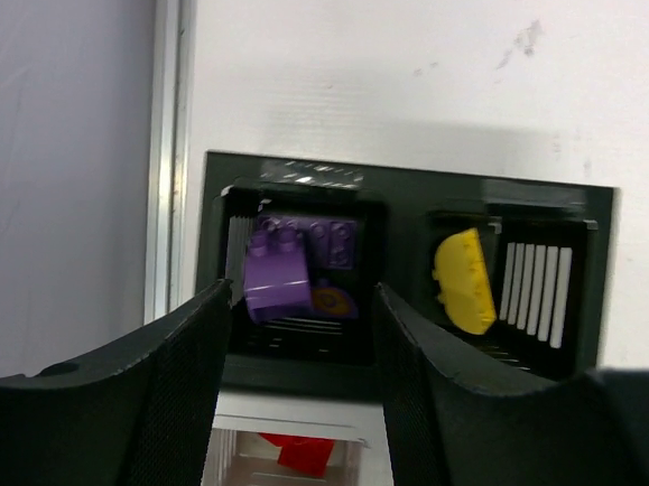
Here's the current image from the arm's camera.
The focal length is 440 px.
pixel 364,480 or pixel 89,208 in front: Pixel 364,480.
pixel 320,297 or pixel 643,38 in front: Pixel 320,297.
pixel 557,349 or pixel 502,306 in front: Pixel 557,349.
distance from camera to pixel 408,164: 0.326m.
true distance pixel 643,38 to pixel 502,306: 0.229m.
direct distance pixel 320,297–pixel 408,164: 0.127m.
